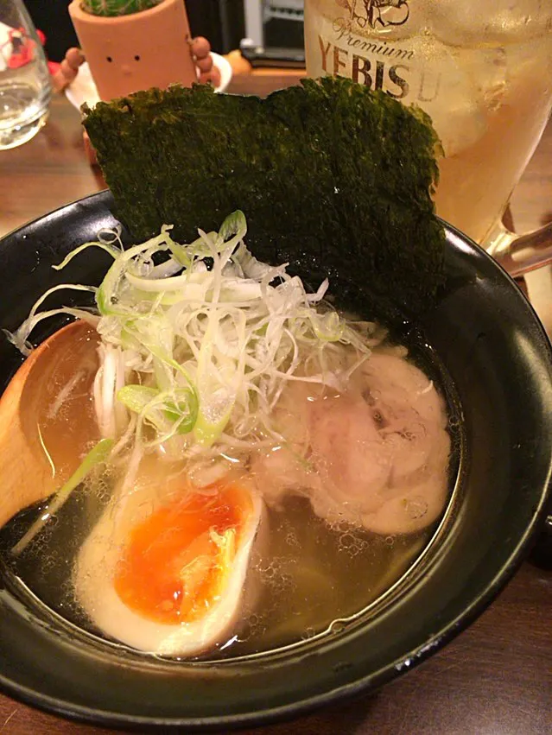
* **nearer of the white egg white and the sheet of nori seaweed:** The white egg white
* **the soft-boiled egg half breadth:** 2 inches
* **the sheet of nori seaweed length estimate:** 4 inches
